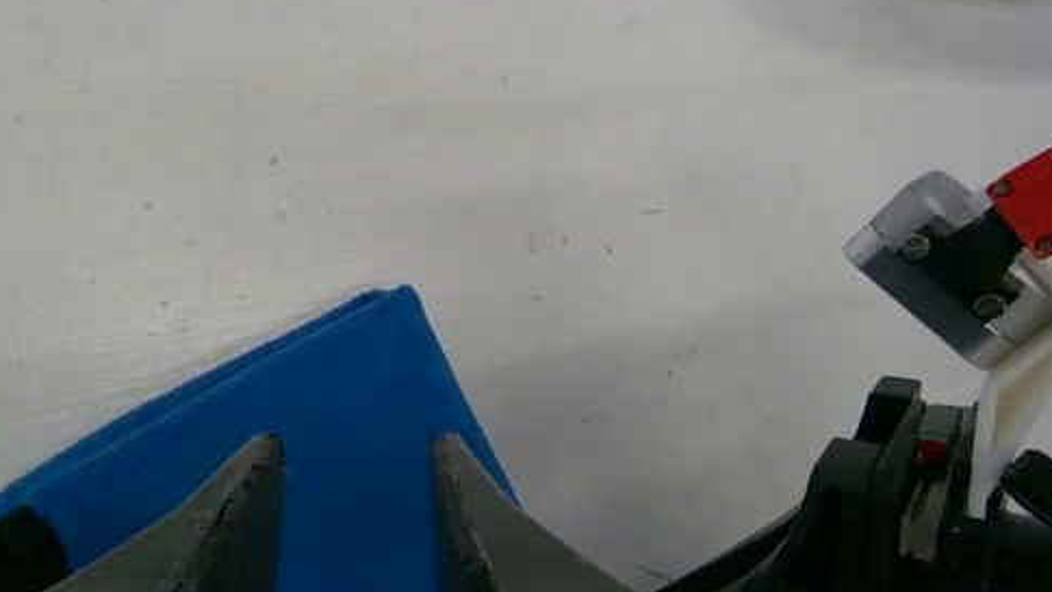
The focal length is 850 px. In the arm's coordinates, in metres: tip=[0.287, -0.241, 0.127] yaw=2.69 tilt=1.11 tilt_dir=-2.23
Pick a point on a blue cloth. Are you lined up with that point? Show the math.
Blue cloth: at (358, 389)
Going straight down, the gripper lands at: (219, 470)
Gap right in the picture ≈ 0.037 m
Gap up in the picture ≈ 0.024 m
Picture right, in the arm's axes = (cos(yaw), sin(yaw)) = (cos(2.69), sin(2.69)) = (-0.900, 0.436)
Picture up, in the arm's axes = (-sin(yaw), cos(yaw)) = (-0.436, -0.900)
Move = gap right · picture right + gap up · picture up = 0.037 · (-0.900, 0.436) + 0.024 · (-0.436, -0.900) = (-0.044, -0.005) m
New position = tip + move = (0.287, -0.241) + (-0.044, -0.005) = (0.243, -0.246) m
Length of the move = √((-0.044)² + (-0.005)²) = 0.044 m
Lined up (within 0.02 m)? 0.044 ≥ 0.02, so no
